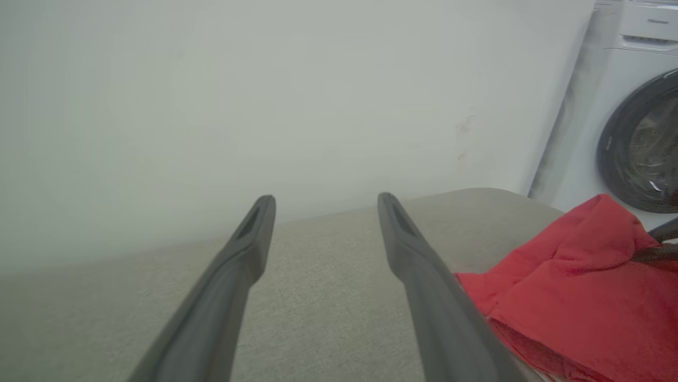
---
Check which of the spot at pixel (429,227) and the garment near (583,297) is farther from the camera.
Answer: the spot at pixel (429,227)
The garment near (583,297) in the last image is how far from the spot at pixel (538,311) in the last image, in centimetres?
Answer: 5 cm
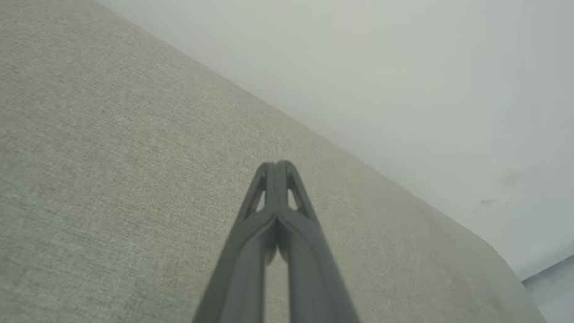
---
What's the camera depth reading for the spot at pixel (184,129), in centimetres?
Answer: 27 cm
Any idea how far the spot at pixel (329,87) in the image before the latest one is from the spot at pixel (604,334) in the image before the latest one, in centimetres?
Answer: 53 cm
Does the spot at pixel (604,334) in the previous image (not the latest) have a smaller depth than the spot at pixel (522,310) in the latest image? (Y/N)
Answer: Y
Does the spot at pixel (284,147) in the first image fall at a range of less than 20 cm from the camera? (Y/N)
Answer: N
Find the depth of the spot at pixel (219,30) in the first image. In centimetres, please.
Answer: 42 cm
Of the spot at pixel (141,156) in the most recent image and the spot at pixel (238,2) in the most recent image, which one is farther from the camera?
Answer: the spot at pixel (238,2) in the most recent image
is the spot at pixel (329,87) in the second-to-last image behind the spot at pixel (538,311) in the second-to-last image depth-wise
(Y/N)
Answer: Y
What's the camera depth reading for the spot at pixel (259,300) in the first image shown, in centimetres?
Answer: 26 cm
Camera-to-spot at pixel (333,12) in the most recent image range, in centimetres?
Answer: 52 cm
